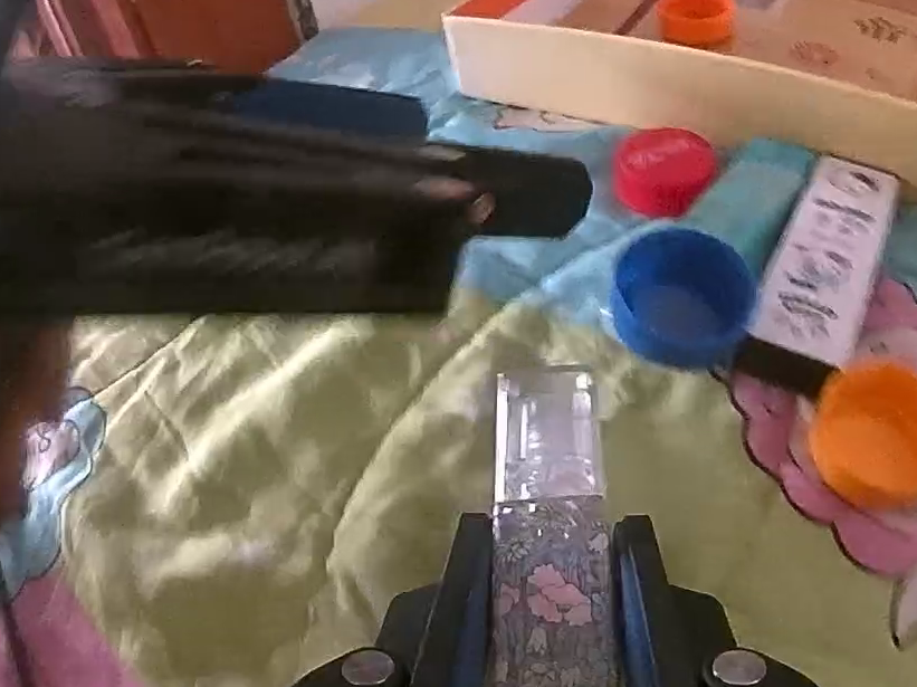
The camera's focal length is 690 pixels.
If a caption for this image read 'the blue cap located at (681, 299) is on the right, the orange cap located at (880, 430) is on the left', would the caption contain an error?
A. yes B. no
A. yes
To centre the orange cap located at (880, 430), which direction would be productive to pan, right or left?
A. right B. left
A. right
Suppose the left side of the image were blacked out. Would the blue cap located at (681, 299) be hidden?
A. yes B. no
B. no
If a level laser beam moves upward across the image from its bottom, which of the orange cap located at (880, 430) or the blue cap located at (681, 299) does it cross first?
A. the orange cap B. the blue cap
A. the orange cap
